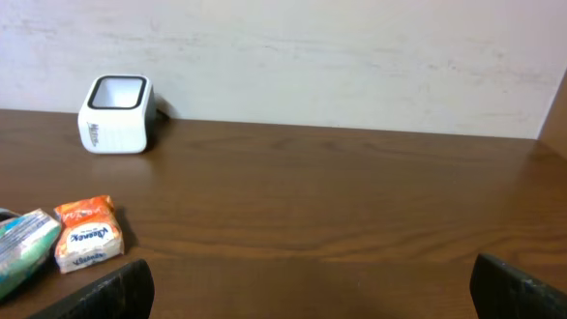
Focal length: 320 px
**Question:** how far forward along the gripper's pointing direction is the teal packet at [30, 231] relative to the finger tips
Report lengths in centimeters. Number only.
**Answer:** 14.2

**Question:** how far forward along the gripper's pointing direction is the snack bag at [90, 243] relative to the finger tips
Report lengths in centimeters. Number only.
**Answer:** 15.5

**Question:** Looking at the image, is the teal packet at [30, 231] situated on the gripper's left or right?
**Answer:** left

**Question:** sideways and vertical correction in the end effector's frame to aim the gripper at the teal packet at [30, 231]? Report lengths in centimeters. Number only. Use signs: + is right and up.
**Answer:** [-23.0, -8.1]

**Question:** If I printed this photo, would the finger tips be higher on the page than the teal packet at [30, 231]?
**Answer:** no

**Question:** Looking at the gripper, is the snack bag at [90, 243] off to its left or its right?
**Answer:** left

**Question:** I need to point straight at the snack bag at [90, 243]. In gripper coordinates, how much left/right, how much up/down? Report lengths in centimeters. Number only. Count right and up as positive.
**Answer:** [-19.4, -10.2]

